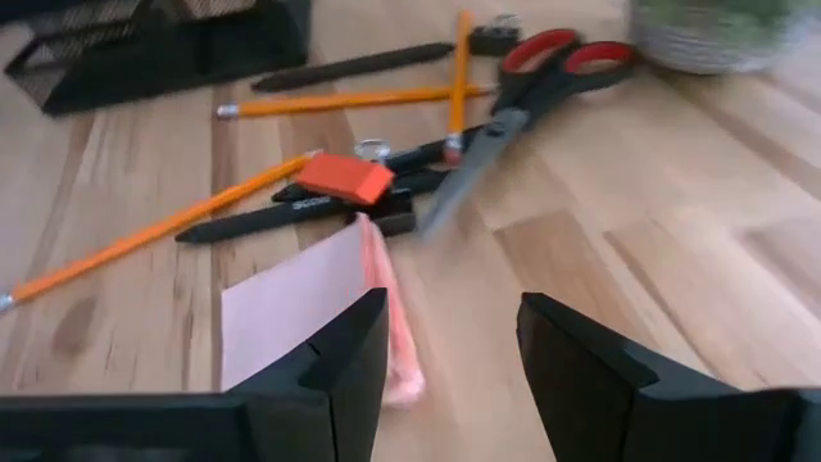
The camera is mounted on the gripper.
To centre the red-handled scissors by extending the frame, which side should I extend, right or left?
right

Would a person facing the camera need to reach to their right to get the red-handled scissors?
no

